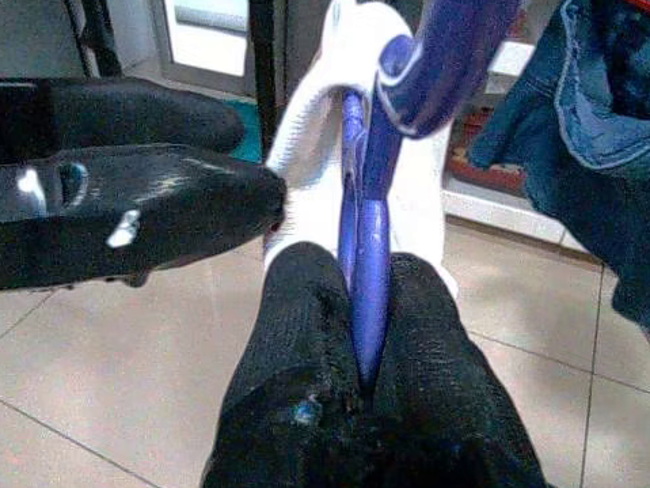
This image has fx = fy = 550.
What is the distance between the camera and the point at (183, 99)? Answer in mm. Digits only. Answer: 163
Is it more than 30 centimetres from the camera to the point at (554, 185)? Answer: yes
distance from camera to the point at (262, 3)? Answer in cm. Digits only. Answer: 64.1
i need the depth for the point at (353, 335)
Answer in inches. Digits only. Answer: 2.8
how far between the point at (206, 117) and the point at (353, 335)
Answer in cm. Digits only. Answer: 11.4
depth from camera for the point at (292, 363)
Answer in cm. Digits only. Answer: 6.4
